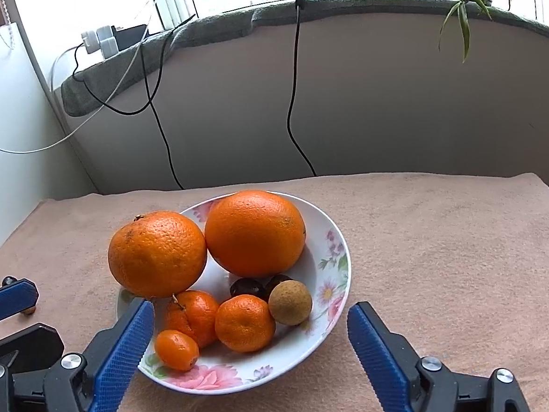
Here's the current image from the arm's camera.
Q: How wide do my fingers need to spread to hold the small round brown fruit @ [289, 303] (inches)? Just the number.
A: 1.0
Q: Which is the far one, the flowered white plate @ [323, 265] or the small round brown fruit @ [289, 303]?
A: flowered white plate
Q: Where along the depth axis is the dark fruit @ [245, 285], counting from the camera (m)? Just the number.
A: 0.198
